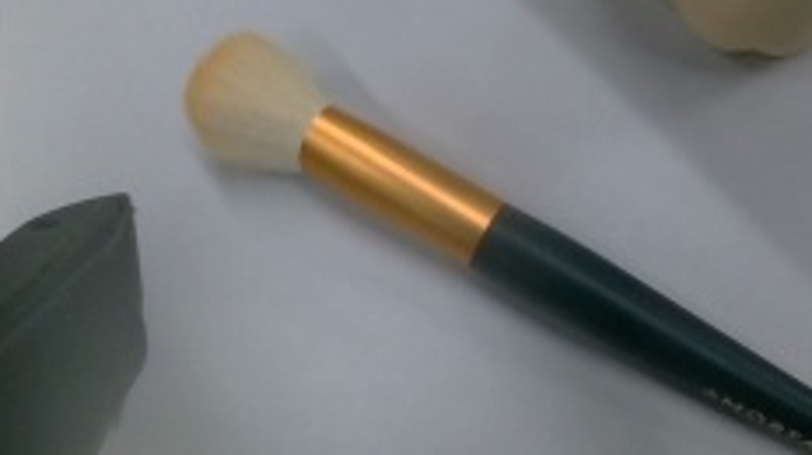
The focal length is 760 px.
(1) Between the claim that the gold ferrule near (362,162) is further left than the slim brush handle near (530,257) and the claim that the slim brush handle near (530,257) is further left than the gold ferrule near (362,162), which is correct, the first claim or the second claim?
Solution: the first claim
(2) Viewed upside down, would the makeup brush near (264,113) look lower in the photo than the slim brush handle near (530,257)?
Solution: yes
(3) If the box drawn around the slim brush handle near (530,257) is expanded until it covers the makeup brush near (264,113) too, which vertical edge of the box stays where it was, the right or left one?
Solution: right
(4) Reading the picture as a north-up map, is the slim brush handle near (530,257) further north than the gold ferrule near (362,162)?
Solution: no
